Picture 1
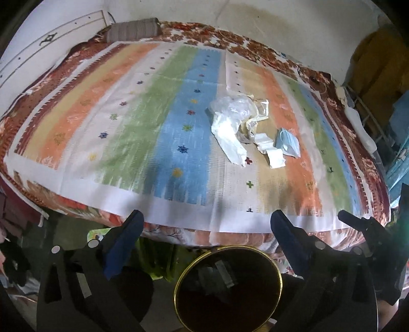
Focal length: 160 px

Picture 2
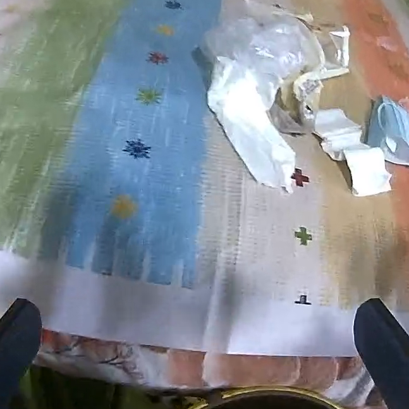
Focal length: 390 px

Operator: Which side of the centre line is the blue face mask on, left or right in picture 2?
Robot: Right
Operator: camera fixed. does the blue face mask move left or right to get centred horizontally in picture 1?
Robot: Left
